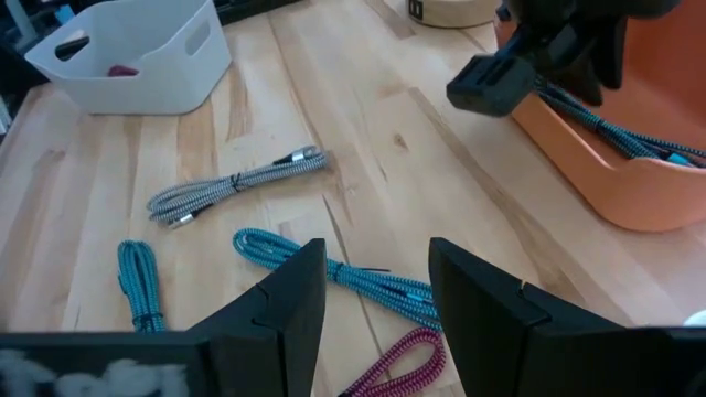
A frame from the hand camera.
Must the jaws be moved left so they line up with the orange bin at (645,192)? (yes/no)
no
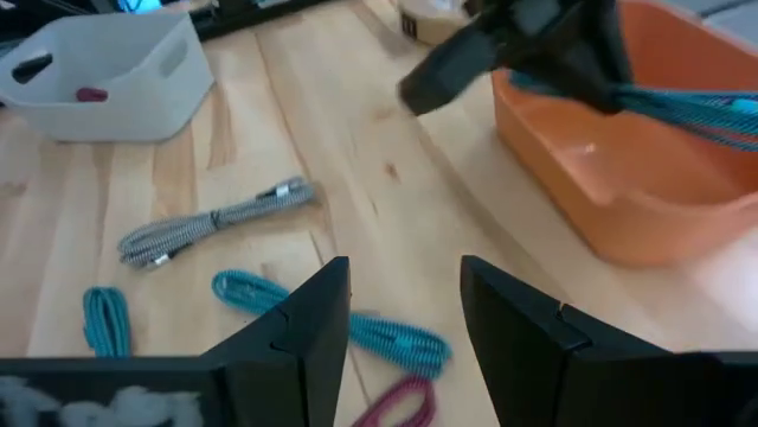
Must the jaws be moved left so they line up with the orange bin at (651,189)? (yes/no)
no
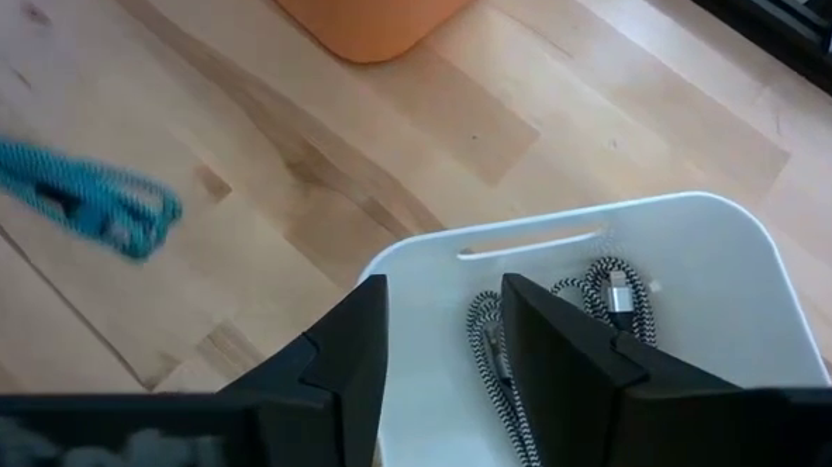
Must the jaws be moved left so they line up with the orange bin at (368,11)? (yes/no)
yes
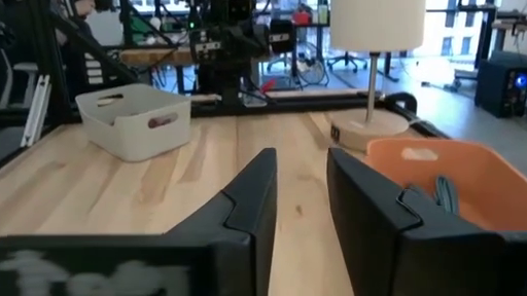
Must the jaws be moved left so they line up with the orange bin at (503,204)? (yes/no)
no
